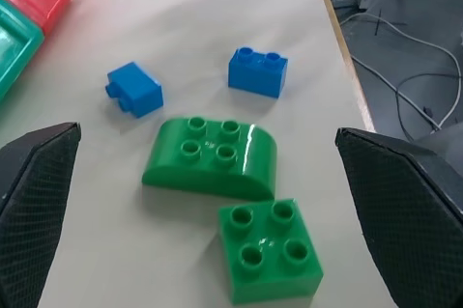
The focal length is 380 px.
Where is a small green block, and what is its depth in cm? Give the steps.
Position in the image: (269, 250)
Endpoints: (263, 201), (279, 298)
Apparent size = sqrt((279 - 263)^2 + (298 - 201)^2) = 98 px
True size: about 3.8 cm
Distance = focal length * true size / apparent size = 380 * 3.8 / 98 = 14.7 cm
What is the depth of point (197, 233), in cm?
17.6
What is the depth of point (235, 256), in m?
0.144
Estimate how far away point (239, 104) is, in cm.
23.5
